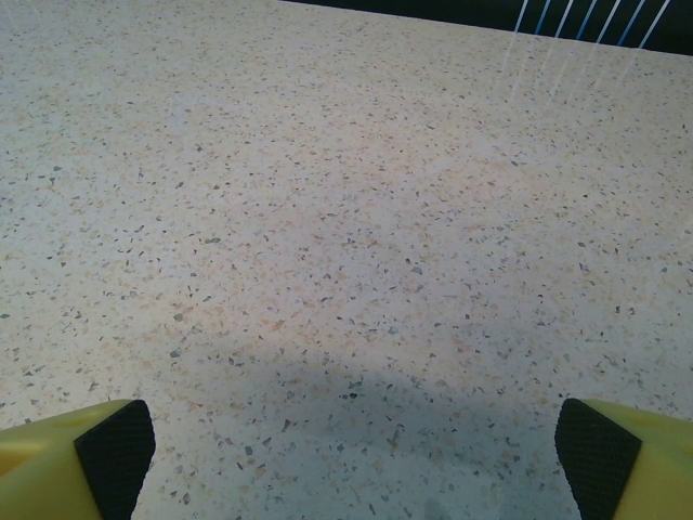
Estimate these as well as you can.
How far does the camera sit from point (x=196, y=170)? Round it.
Approx. 24 centimeters
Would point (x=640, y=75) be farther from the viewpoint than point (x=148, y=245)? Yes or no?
Yes
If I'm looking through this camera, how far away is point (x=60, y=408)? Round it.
Approx. 16 centimeters
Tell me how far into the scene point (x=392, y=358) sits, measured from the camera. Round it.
Approx. 18 centimeters
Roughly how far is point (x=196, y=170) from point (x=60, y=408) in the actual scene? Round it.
Approx. 14 centimeters
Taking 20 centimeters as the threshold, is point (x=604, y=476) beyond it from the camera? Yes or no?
No
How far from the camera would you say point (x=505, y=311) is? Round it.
Approx. 19 centimeters
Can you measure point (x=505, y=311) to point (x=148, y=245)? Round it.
Approx. 17 centimeters
